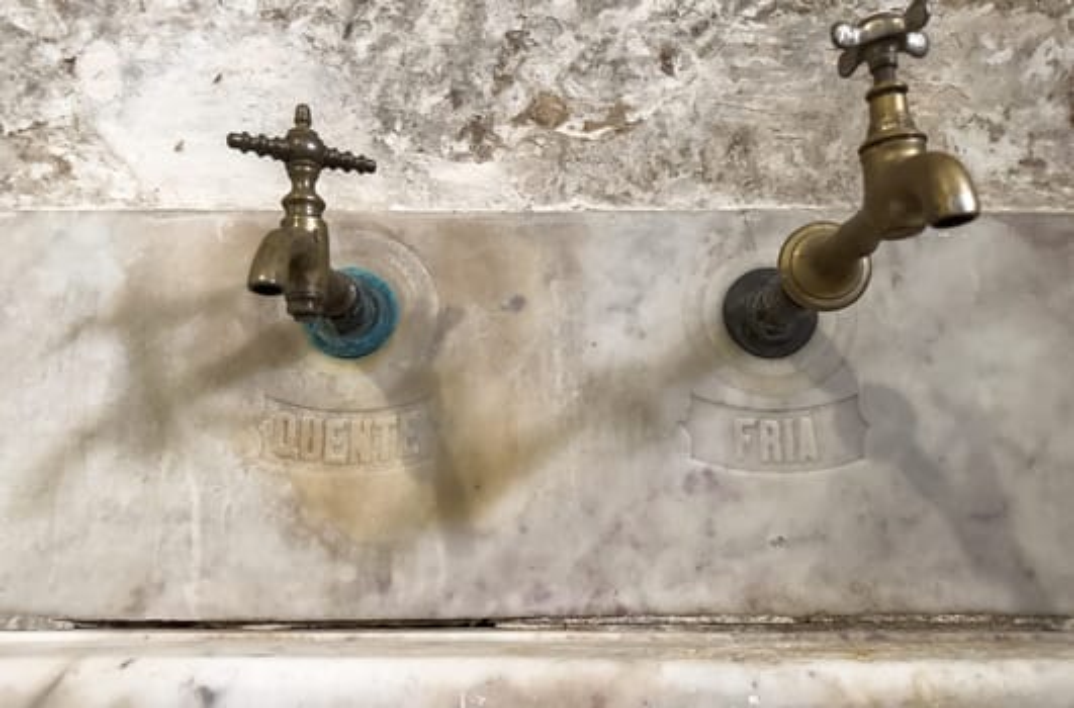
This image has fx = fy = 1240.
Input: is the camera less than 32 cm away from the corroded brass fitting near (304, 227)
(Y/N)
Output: N
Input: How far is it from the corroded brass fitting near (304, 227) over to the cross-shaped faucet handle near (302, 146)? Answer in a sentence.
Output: The 3D distance between the corroded brass fitting near (304, 227) and the cross-shaped faucet handle near (302, 146) comes to 4.0 cm.
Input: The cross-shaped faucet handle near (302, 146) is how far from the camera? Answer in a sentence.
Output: Along the camera's viewing axis, the cross-shaped faucet handle near (302, 146) is 61.2 cm out.
